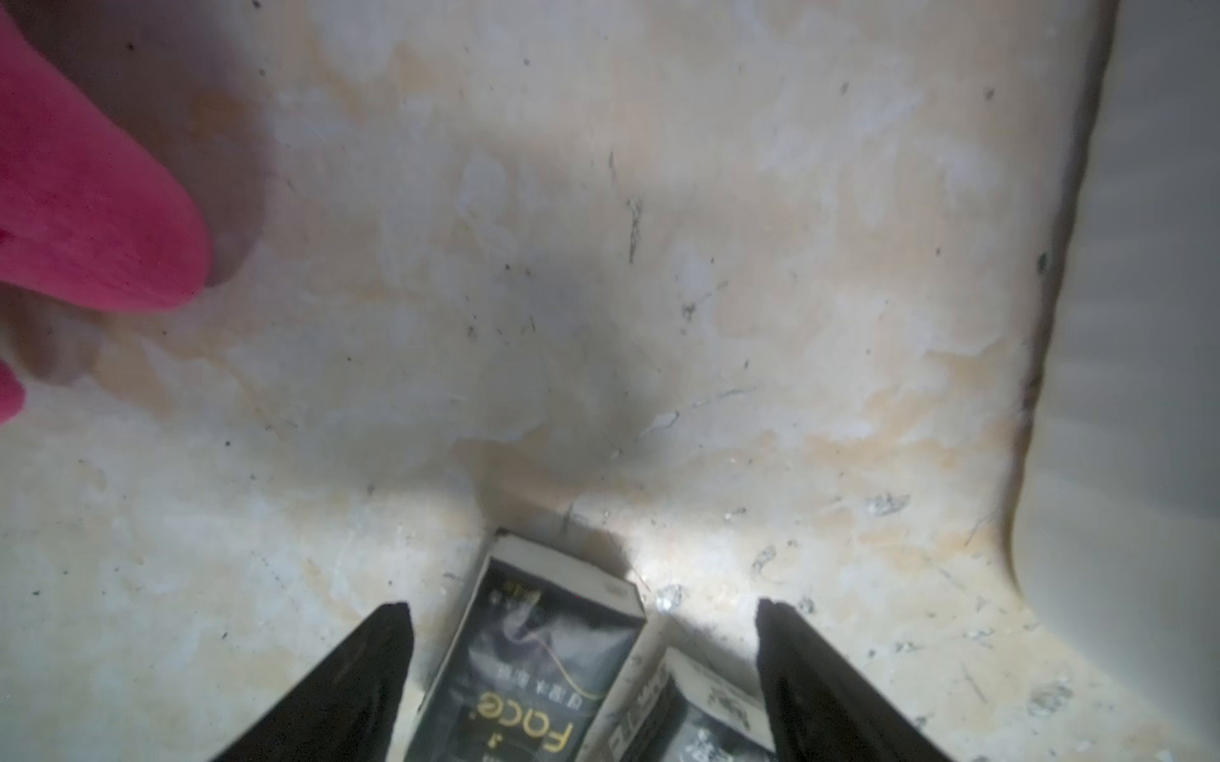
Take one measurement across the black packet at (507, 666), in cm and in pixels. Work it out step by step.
True size ≈ 4.4 cm
Opposite edges: (451, 643), (600, 705)
Apparent size = √((600 - 451)² + (705 - 643)²) = 161 px
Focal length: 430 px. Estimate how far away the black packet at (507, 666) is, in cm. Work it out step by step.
Depth = focal length · true size / apparent size = 430 · 4.4 / 161 = 11.8 cm
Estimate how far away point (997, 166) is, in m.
0.132
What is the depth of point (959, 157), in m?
0.131
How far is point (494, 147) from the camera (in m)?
0.121
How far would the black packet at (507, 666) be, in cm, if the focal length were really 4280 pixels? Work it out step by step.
Depth = focal length · true size / apparent size = 4280 · 4.4 / 161 = 117.0 cm
